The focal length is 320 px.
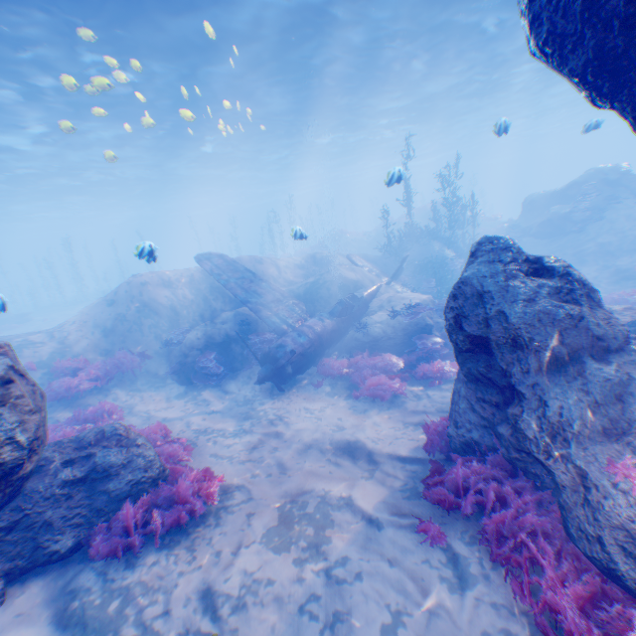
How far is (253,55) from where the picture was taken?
15625 mm

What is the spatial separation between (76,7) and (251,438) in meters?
15.5

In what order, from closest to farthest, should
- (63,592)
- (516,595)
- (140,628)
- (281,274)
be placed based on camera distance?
(516,595), (140,628), (63,592), (281,274)

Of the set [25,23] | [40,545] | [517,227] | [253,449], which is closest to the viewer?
[40,545]

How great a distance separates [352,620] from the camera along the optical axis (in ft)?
11.8

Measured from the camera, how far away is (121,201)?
47.6 m

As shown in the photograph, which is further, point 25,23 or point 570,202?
point 570,202

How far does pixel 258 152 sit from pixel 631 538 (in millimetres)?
37771

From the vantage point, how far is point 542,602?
317 cm

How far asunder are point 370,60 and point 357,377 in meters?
18.5

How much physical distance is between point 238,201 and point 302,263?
2403 inches

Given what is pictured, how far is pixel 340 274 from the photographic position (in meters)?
15.4

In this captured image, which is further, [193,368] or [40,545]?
[193,368]

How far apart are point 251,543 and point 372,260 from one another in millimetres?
17764

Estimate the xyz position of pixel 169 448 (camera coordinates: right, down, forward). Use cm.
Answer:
(-333, 293, 712)

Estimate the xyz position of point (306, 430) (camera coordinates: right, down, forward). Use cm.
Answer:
(-29, 289, 814)

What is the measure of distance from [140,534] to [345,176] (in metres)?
67.1

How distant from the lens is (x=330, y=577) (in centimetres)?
409

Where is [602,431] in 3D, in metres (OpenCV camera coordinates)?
(3.25, 1.30, 3.63)

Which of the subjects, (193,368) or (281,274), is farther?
(281,274)

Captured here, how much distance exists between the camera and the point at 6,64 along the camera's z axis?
13102 millimetres

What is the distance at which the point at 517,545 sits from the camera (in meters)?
3.75

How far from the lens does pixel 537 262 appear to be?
16.5ft
